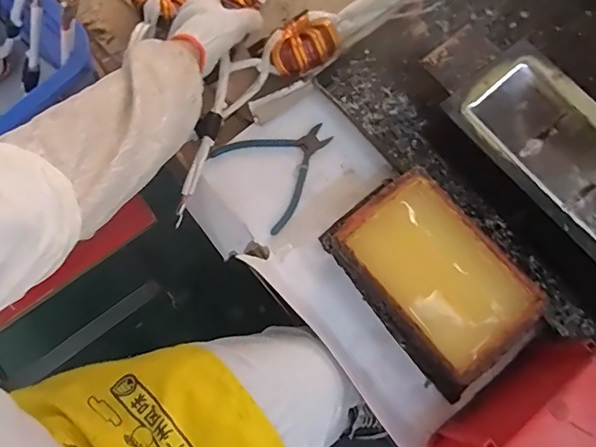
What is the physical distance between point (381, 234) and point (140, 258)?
29.53 inches

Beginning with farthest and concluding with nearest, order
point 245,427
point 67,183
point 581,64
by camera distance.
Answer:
point 581,64, point 245,427, point 67,183

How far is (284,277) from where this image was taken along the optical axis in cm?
57.8

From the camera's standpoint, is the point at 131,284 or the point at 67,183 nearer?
the point at 67,183

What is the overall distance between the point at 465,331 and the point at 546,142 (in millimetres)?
230

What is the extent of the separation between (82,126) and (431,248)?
0.369 m

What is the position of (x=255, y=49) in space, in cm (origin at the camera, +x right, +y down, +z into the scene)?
(-5.8, -23.3, 66.0)

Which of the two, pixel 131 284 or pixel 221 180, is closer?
pixel 221 180

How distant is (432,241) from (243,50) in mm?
357

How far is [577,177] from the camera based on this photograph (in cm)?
55.4

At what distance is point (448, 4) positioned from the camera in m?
0.697

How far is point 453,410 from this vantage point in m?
0.557

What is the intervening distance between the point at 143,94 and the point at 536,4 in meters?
0.584

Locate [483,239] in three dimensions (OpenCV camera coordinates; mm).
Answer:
(200, 17, 550)

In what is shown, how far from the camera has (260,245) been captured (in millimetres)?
581

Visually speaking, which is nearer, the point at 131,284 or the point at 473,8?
the point at 473,8

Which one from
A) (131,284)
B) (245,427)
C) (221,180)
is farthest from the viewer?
(131,284)

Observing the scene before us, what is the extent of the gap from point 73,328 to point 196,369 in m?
0.730

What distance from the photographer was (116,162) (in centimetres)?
38.0

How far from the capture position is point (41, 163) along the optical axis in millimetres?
330

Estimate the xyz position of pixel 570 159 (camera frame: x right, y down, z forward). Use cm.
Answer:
(29.5, -6.9, 56.0)

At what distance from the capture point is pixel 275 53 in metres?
0.618

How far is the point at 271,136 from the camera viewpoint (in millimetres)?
625
